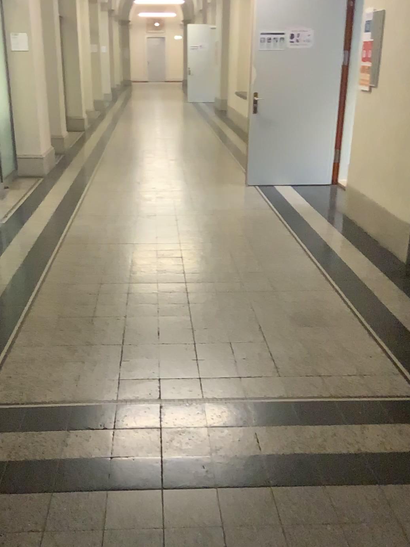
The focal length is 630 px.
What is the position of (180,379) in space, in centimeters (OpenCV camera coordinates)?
(-12, 52, 308)

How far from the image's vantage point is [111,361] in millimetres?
3241

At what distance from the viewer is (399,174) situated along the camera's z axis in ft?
16.4

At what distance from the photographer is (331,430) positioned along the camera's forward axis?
8.80ft

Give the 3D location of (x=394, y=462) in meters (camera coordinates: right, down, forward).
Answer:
(0.74, 0.74, 2.47)

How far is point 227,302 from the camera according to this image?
13.3ft

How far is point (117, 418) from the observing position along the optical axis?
274cm

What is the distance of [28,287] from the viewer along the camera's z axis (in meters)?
4.25

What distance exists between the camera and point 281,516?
2168 mm

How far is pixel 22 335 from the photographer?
3.52m

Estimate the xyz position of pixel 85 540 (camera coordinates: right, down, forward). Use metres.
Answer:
(-0.39, 0.87, 2.03)

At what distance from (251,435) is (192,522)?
58 centimetres

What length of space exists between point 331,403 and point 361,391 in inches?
7.6

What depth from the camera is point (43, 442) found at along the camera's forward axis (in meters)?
2.55

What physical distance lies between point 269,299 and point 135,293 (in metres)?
0.88
